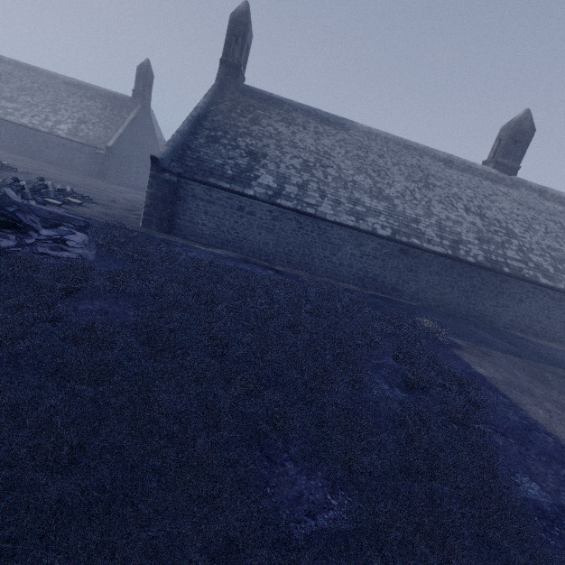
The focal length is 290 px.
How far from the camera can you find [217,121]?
51.6 ft

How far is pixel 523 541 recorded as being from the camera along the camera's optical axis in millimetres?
3193

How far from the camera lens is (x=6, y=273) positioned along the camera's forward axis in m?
5.53

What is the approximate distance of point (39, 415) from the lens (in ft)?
9.83

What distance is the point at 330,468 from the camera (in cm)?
345

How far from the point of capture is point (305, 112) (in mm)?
18125

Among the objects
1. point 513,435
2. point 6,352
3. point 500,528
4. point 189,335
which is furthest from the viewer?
point 513,435

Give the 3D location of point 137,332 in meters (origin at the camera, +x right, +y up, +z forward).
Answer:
(-2.32, -0.80, 4.62)

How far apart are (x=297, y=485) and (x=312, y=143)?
16.9 meters

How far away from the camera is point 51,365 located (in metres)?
3.58

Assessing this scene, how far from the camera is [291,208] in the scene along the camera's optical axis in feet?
45.1

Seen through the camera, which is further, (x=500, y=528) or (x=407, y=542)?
(x=500, y=528)

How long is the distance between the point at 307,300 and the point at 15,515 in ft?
25.0

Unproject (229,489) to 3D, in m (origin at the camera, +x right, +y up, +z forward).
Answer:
(-0.49, -1.91, 2.65)

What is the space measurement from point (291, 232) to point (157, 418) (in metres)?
11.9

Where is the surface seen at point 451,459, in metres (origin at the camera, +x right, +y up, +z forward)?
(2.39, -2.50, 4.07)

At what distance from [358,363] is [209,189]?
437 inches

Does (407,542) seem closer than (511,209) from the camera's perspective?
Yes

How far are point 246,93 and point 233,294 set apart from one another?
15.4 m

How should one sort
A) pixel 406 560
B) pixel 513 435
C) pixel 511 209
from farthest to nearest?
pixel 511 209, pixel 513 435, pixel 406 560

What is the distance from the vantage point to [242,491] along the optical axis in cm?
271

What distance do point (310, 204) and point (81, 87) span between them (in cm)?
3385
